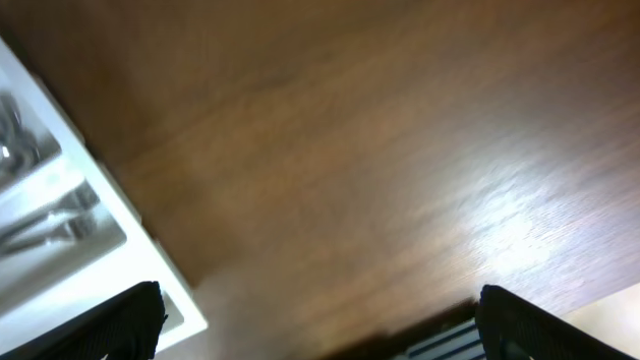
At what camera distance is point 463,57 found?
32.6cm

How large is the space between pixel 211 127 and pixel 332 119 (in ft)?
0.417

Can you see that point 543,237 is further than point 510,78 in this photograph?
Yes

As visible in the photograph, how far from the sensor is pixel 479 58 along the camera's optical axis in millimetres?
326

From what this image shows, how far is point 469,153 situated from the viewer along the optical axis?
1.133 feet

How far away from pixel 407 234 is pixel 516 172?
0.431ft

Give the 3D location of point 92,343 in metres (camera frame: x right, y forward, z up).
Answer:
(-0.047, 0.067, -0.034)

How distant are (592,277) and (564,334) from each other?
40.8 centimetres

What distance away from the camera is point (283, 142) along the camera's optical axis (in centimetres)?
34.7

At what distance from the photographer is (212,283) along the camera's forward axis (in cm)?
38.3

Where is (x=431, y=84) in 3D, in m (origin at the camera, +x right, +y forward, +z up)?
(0.113, 0.332, 0.096)

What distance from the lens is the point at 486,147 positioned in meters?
0.344

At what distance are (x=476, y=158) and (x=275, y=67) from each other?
229 millimetres

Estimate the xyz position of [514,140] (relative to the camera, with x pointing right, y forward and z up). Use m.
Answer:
(0.202, 0.341, 0.041)

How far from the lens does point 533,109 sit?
0.334 meters

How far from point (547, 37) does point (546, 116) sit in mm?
77

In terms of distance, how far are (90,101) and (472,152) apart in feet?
1.329

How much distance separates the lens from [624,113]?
33.3 centimetres

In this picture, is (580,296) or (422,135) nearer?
(422,135)

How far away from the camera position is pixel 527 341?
0.240 ft

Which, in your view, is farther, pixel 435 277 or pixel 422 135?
pixel 435 277
